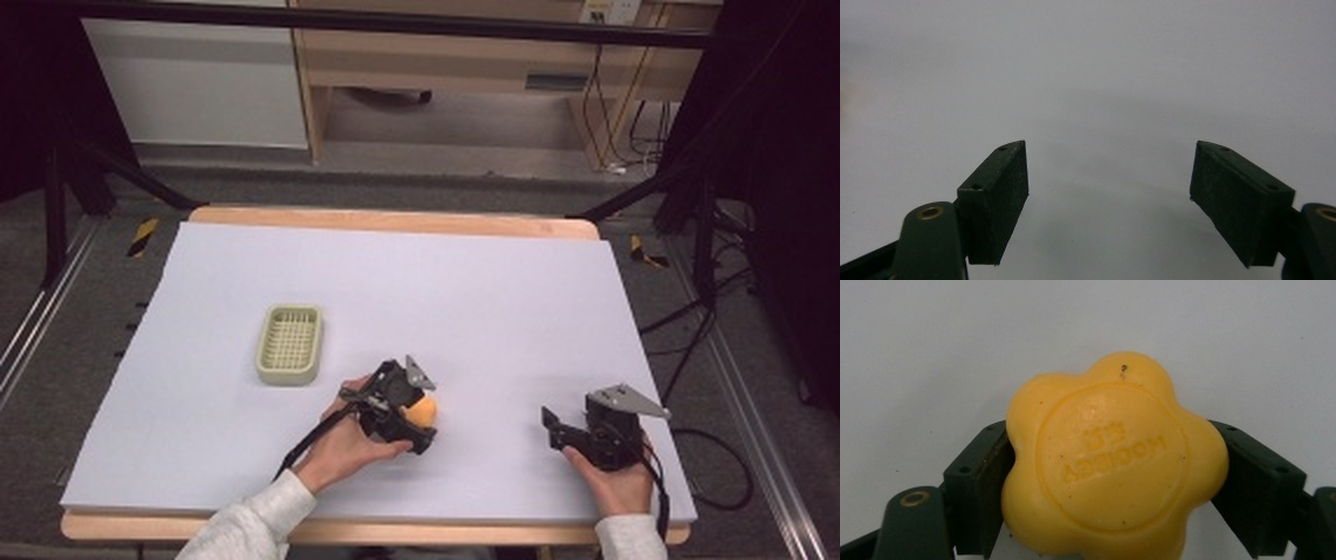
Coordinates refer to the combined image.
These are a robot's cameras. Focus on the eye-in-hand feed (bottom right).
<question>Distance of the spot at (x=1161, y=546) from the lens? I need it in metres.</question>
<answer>~0.066 m.</answer>
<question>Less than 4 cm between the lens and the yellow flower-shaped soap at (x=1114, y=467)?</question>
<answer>No.</answer>
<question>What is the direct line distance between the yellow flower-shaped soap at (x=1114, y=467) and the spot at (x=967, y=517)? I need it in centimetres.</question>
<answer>~3.7 cm.</answer>
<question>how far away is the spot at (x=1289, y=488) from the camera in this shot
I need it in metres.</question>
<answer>~0.066 m.</answer>
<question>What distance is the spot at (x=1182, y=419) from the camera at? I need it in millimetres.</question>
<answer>~73 mm.</answer>
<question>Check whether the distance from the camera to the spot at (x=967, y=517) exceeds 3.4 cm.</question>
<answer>Yes.</answer>
